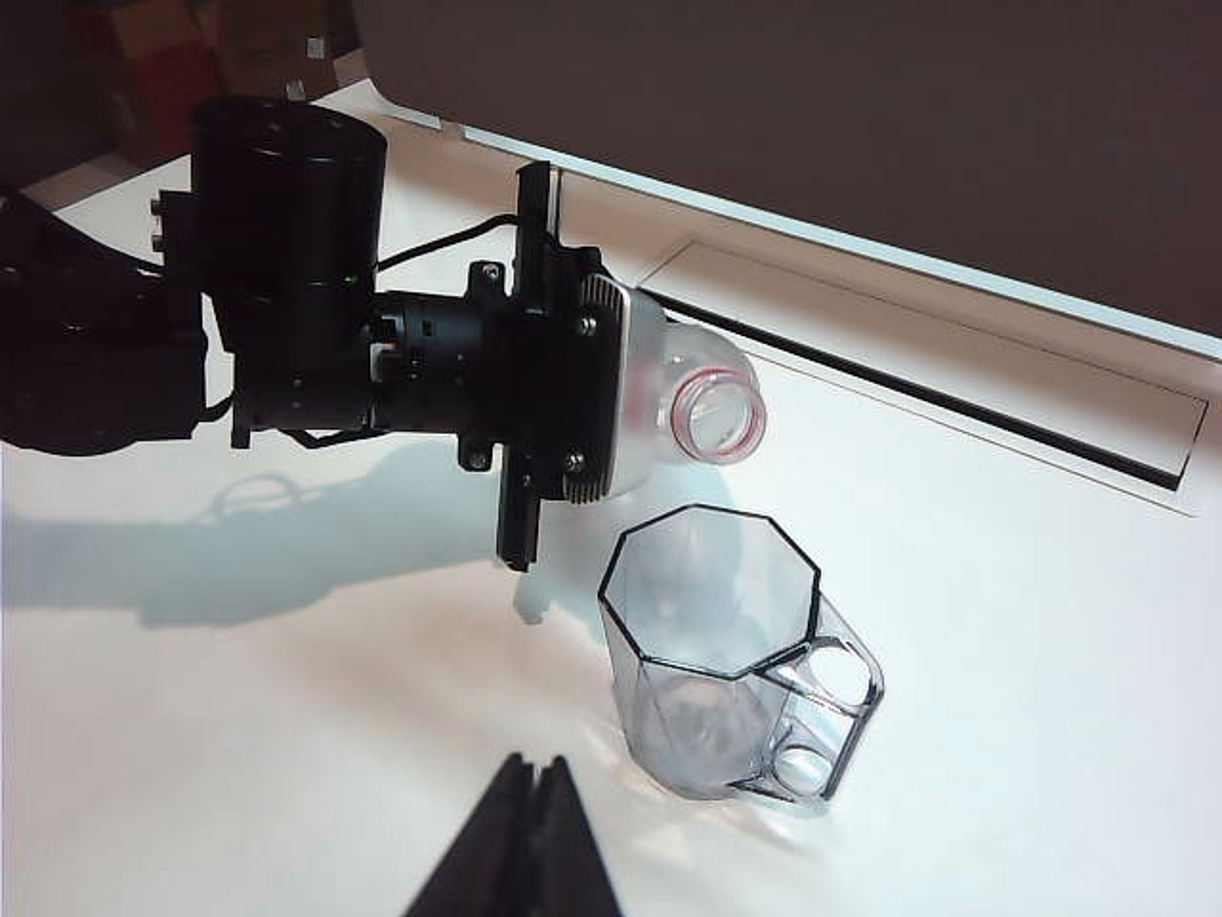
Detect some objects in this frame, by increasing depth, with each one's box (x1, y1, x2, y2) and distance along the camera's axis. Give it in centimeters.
1. clear plastic mug: [600, 504, 884, 802], 31.2 cm
2. cardboard box: [69, 0, 220, 166], 245.6 cm
3. cardboard box: [216, 0, 338, 101], 265.9 cm

